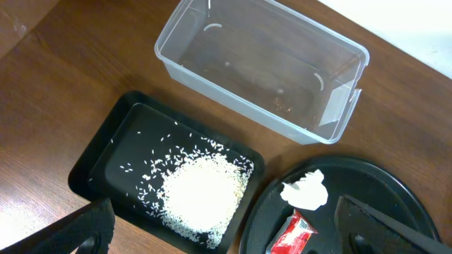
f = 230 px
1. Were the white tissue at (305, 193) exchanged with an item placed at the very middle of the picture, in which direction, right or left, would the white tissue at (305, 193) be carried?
Left.
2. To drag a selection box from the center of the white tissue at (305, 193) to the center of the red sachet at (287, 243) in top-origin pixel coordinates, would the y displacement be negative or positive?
Positive.
